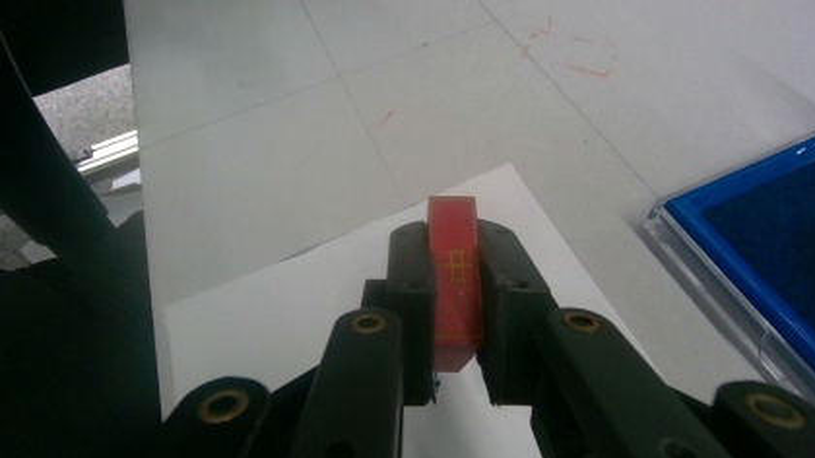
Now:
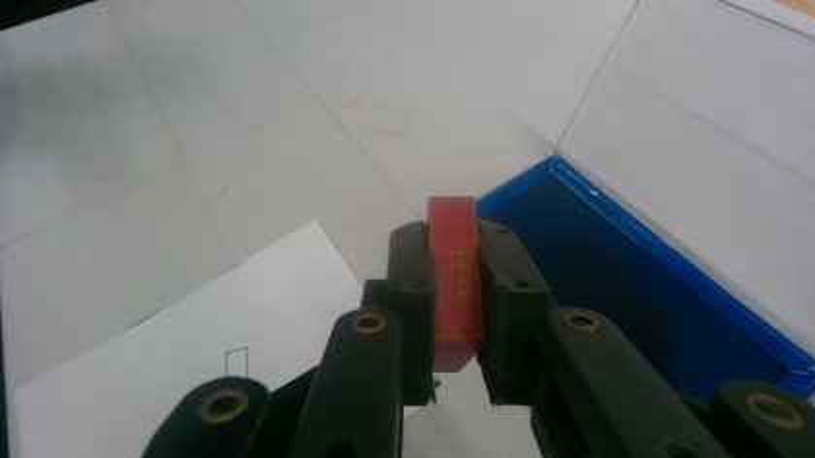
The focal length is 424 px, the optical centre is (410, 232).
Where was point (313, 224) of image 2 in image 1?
[506, 168]
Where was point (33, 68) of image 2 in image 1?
out of view
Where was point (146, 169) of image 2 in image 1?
[297, 81]
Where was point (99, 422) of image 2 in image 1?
[256, 362]
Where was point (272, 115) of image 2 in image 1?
[443, 35]
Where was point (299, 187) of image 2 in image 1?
[482, 122]
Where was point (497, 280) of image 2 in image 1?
on the gripper
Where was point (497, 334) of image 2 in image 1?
on the gripper
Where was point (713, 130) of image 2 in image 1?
out of view
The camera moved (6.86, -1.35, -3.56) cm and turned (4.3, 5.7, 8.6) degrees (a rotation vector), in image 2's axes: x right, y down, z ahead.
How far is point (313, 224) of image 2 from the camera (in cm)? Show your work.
Match in image 1: (506, 168)
Lens distortion: small
Without the rotation = (506, 168) rotated by (-4.3, -5.7, -8.6) degrees = (454, 191)
Parallax in x = 454 − 313 = 141 px
Pixels from centre = 454 − 410 = 44 px
Depth = (focal length × move right − pixels from centre × move ahead) ÷ parallax = (424 × 6.86 − 44 × (-3.56)) ÷ 141 = (2908.64 − (-156.64)) ÷ 141 = 3065.28 ÷ 141 = 21.7 cm
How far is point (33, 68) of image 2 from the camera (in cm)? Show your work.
Match in image 1: out of view, so can't triangulate
Estimated depth ≈ 32.3 cm
